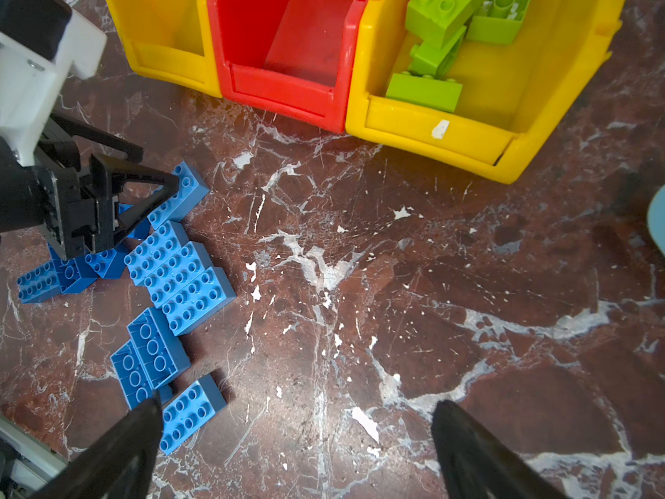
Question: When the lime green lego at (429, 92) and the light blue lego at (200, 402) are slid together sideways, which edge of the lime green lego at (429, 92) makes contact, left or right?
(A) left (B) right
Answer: (A) left

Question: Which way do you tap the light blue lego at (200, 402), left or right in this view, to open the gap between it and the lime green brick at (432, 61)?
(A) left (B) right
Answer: (A) left

